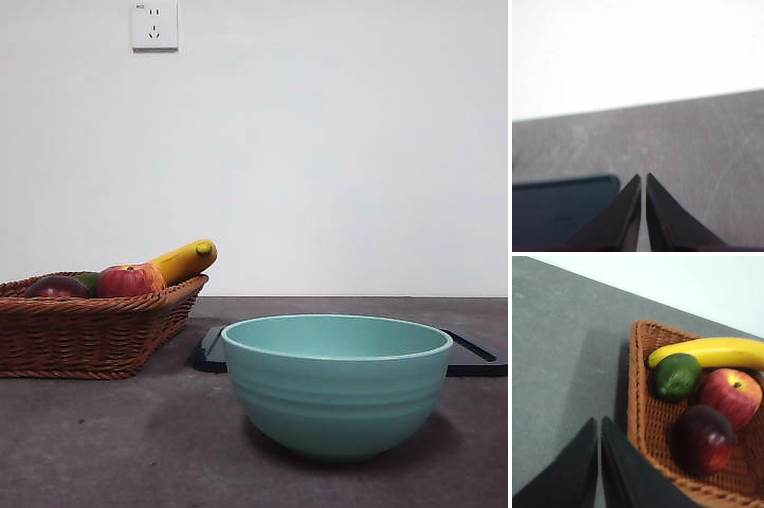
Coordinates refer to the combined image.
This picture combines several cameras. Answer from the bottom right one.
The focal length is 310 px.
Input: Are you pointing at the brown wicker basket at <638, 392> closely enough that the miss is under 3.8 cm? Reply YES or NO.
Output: NO
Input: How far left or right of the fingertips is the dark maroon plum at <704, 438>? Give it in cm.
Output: Should be 10 cm to the right.
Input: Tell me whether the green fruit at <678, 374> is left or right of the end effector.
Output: Should be right.
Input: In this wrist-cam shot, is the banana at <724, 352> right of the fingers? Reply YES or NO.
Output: YES
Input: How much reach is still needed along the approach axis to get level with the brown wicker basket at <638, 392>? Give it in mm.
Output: 177 mm or so.
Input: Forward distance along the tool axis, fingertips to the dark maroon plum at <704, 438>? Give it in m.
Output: I'd say 0.14 m.
